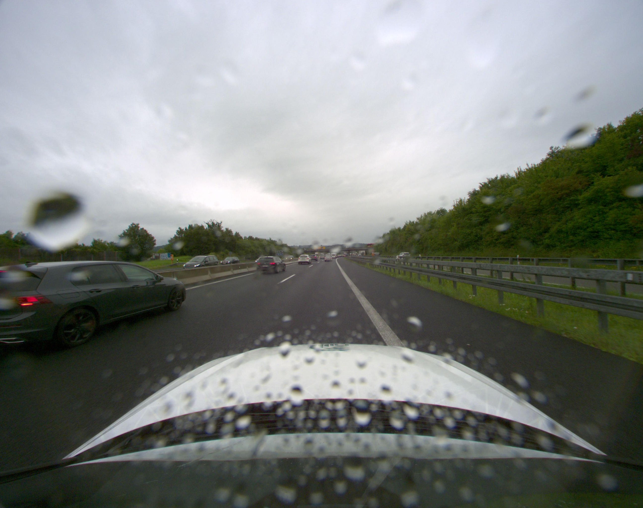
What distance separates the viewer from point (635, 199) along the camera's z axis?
60.0ft

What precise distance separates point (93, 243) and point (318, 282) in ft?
292

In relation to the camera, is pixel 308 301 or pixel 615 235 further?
pixel 615 235

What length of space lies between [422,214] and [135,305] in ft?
268

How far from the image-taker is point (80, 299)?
13.8 ft

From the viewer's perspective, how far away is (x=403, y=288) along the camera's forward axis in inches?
420

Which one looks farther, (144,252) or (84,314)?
(144,252)

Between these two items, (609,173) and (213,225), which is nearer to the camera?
(609,173)

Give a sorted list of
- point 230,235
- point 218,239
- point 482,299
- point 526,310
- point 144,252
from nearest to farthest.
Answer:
1. point 526,310
2. point 482,299
3. point 144,252
4. point 218,239
5. point 230,235

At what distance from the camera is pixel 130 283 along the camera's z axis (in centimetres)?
534

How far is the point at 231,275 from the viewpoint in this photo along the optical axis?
18.1 meters

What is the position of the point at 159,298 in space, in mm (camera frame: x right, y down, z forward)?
(-4270, 1147, 6157)

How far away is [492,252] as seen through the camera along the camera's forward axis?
3135 cm

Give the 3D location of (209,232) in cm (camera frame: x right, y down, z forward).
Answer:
(-3073, -525, 6350)

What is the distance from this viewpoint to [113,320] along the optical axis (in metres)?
4.86

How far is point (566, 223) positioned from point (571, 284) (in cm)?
1983

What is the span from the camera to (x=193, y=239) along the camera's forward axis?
51.5 metres

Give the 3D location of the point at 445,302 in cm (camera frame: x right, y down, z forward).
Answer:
(366, 151, 734)

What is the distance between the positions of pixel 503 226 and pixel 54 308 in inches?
1466

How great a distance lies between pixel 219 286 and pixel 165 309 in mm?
6041

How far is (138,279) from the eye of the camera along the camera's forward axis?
5.50 metres

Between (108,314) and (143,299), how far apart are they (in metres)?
0.94

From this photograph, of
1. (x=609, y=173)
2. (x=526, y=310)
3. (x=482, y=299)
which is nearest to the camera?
(x=526, y=310)
